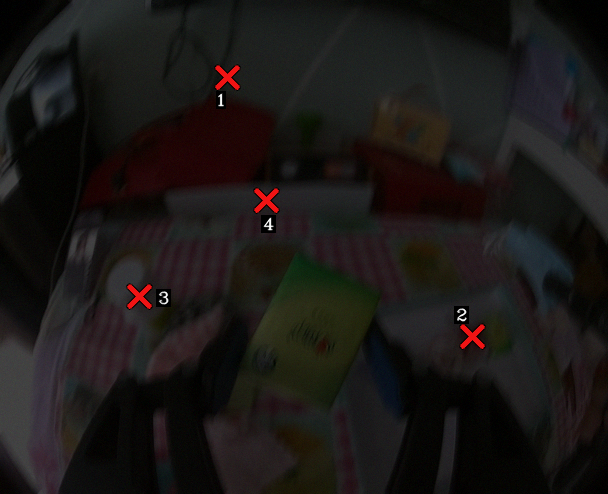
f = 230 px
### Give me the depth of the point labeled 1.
45.6 centimeters

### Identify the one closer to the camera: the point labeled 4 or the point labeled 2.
the point labeled 2

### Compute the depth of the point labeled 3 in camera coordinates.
17.7 centimeters

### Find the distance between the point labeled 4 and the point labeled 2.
39.4 centimeters

